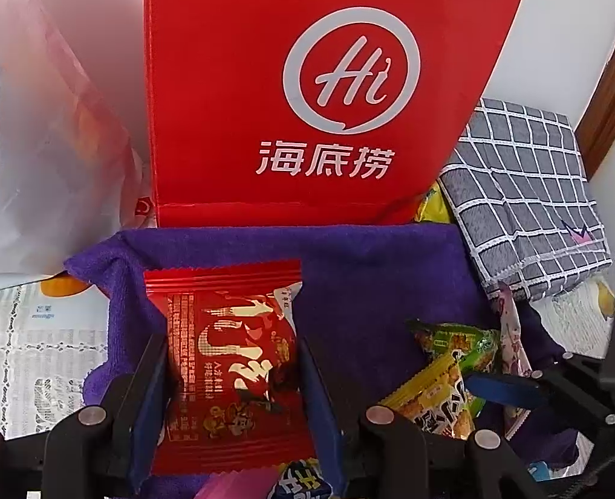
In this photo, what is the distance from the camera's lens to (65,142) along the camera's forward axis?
0.166 meters

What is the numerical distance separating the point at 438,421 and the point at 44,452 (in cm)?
20.1

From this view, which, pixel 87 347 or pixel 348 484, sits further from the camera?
pixel 87 347

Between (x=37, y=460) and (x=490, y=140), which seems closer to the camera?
(x=37, y=460)

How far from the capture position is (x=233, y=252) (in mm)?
257

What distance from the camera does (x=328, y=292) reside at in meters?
0.282

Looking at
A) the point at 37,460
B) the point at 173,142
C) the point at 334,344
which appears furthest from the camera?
the point at 334,344

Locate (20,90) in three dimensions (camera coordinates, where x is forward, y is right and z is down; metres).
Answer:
(0.121, -0.128, -0.076)

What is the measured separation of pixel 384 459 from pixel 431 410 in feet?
0.500

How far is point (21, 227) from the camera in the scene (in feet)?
0.540

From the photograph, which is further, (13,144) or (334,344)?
(334,344)

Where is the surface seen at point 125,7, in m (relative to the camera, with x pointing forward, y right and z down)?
(0.219, -0.131, -0.192)

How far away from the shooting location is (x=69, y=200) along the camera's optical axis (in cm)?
18.8

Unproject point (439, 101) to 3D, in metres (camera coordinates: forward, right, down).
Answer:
(0.227, 0.093, -0.098)

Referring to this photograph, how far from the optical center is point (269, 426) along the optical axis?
0.321ft

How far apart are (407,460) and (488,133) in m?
0.411

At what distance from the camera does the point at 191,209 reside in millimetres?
245

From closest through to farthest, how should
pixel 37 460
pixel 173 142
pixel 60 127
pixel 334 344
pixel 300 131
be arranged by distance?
1. pixel 37 460
2. pixel 60 127
3. pixel 173 142
4. pixel 300 131
5. pixel 334 344

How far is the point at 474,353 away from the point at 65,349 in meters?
0.273

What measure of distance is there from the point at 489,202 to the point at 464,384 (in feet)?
0.587

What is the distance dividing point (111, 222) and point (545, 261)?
1.263 feet

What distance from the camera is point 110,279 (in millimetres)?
212

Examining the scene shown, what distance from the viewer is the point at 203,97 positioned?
7.09 inches
